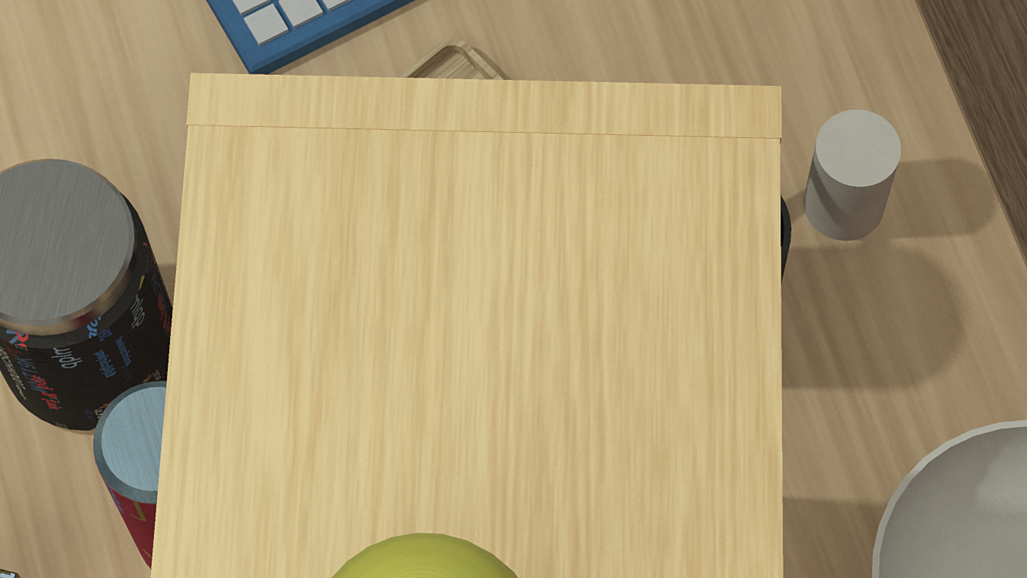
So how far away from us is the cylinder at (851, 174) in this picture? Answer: 122 cm, roughly.
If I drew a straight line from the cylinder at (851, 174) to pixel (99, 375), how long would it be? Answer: Just about 35 cm.
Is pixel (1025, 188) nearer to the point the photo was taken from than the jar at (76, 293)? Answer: No.
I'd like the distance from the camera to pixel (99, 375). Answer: I'd say 118 cm.
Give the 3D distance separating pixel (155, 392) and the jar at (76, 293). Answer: My estimate is 6 cm.
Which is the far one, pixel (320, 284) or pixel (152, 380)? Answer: The more distant is pixel (152, 380).
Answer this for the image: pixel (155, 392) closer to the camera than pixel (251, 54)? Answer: Yes.
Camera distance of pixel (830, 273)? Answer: Depth: 127 cm.
